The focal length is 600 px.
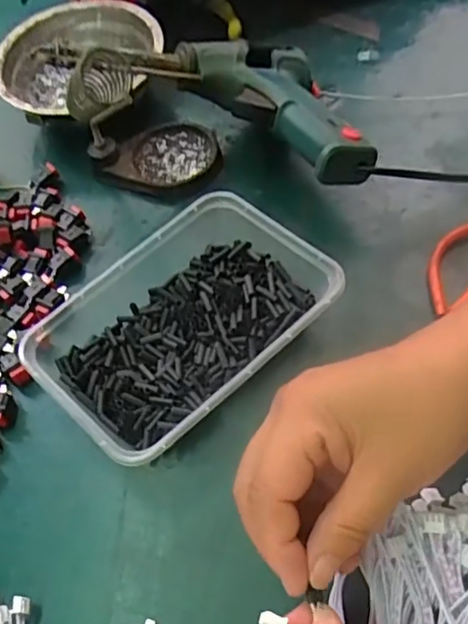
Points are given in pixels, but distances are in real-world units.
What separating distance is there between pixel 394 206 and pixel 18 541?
317 millimetres

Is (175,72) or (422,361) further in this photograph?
(175,72)

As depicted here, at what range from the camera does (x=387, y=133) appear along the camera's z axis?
46.0 cm

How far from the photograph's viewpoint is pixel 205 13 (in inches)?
21.08

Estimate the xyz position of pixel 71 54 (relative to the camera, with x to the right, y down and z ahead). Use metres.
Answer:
(-0.097, -0.147, 0.390)

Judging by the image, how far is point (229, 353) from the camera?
34.8 centimetres

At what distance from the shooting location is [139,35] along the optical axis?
512 mm

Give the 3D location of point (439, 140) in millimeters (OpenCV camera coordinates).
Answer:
(142, -113, 449)

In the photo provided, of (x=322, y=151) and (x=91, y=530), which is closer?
(x=91, y=530)

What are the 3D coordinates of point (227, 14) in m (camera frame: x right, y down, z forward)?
(-0.006, -0.228, 0.533)

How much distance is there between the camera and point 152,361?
355mm

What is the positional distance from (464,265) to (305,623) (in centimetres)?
25.9

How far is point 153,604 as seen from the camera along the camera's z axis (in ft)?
0.911

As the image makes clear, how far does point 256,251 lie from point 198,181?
0.093m

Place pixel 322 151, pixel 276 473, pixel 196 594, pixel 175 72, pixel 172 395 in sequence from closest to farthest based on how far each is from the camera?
pixel 276 473
pixel 196 594
pixel 172 395
pixel 322 151
pixel 175 72

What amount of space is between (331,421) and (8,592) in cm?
19.8

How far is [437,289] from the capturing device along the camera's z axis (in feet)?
1.215

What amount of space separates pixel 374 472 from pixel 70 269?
273 mm

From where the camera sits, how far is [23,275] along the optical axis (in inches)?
15.90

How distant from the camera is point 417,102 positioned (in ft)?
1.528

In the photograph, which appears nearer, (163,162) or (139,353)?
(139,353)

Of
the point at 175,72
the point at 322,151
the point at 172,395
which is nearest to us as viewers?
the point at 172,395

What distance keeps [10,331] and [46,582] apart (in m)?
0.162
